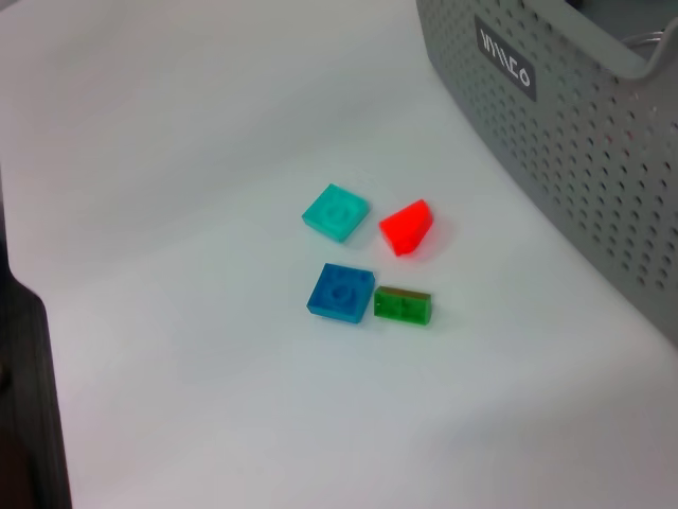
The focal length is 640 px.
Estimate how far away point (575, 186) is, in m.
0.315
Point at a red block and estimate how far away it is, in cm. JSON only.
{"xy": [408, 225], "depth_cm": 38.7}
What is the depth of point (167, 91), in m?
0.553
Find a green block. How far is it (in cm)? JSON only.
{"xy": [408, 306], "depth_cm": 36.1}
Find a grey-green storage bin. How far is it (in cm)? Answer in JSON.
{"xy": [573, 106], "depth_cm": 27.9}
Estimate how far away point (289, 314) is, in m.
0.391
